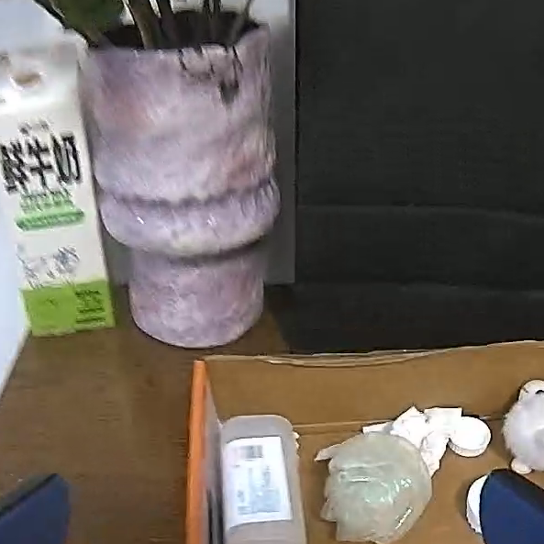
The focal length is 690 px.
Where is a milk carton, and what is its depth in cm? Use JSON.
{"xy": [49, 192], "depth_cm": 47.5}
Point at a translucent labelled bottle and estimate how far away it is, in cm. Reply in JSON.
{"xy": [261, 504], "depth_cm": 33.7}
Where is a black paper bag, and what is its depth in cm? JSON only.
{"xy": [484, 127], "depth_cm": 42.0}
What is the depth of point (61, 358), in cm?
52.5
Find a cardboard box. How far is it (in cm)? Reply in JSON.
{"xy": [197, 504], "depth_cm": 32.7}
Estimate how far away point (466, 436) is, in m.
0.437
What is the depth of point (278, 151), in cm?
49.0
